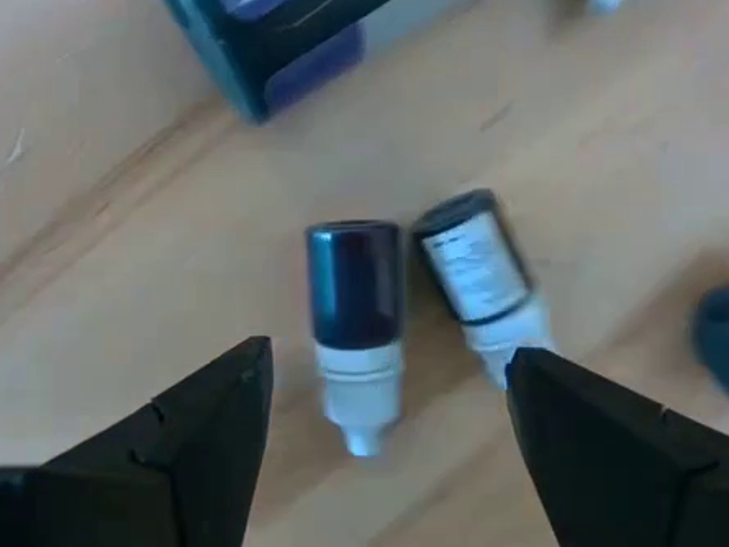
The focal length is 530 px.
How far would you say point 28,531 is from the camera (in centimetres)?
3.5

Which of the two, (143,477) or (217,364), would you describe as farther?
(217,364)

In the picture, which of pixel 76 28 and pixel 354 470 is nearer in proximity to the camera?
pixel 76 28

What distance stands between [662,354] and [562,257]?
0.04 metres

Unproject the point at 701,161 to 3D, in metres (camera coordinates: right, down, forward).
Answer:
(0.084, -0.028, 0.135)

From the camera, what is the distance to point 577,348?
13.5 centimetres

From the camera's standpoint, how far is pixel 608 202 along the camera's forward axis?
0.13m

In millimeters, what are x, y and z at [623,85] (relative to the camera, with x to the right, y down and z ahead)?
(61, -44, 127)

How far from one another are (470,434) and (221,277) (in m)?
0.07

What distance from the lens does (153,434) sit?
6.4cm

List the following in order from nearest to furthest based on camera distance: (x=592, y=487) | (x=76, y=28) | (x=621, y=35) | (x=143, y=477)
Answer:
1. (x=143, y=477)
2. (x=592, y=487)
3. (x=76, y=28)
4. (x=621, y=35)

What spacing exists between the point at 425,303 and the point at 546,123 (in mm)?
50

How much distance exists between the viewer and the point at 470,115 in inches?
4.69

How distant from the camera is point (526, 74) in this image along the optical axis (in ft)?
0.40

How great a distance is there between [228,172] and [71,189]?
0.03 m

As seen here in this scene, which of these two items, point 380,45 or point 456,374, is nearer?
point 380,45

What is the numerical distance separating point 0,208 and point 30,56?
30 millimetres

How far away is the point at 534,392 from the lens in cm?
9.4

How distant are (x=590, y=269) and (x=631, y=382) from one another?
3.3cm

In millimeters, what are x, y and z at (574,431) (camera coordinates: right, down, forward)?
(32, 24, 82)

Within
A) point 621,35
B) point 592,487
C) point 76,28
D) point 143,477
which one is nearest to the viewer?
point 143,477

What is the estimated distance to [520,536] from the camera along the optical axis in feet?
0.46

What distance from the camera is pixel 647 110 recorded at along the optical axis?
0.424 feet
